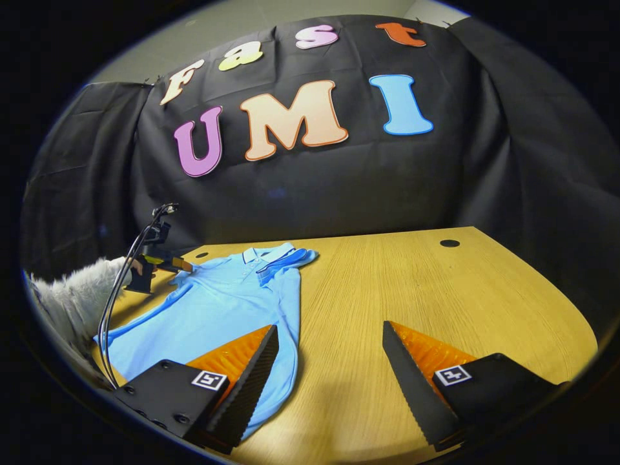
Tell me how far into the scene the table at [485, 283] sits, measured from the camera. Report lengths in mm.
236 millimetres
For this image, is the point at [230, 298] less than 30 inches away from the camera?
yes
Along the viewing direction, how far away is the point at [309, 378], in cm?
16.5 centimetres
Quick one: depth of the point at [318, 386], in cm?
15.2 centimetres
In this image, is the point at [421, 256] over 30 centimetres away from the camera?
yes
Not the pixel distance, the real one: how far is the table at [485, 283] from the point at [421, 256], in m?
0.179 metres
